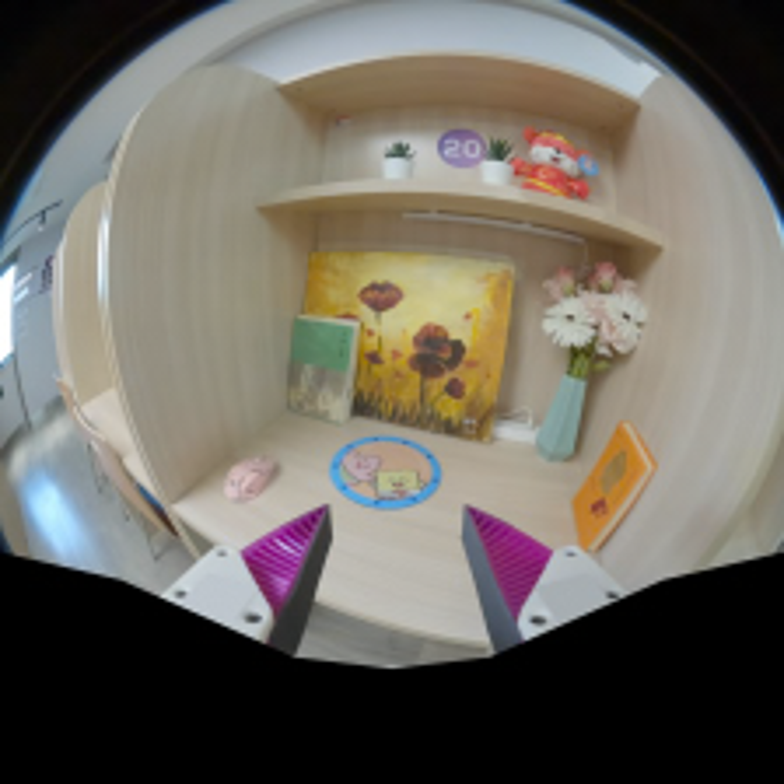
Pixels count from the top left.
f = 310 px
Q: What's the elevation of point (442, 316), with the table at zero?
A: roughly 265 mm
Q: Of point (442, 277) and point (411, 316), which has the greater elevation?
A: point (442, 277)
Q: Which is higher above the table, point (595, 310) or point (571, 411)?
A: point (595, 310)
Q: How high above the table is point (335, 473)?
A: roughly 0 mm
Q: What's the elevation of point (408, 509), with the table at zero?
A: roughly 0 mm
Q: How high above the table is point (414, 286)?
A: roughly 324 mm
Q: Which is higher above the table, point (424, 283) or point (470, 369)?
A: point (424, 283)
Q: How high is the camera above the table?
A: roughly 398 mm
